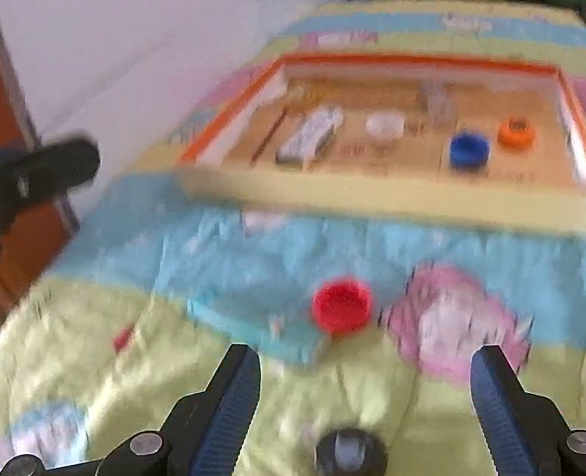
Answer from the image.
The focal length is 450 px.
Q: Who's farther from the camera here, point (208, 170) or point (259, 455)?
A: Point (208, 170), it's more distant.
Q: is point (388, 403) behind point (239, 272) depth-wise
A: No
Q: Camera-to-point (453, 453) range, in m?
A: 0.168 m.
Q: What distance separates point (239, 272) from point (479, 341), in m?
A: That's roughly 0.145 m.
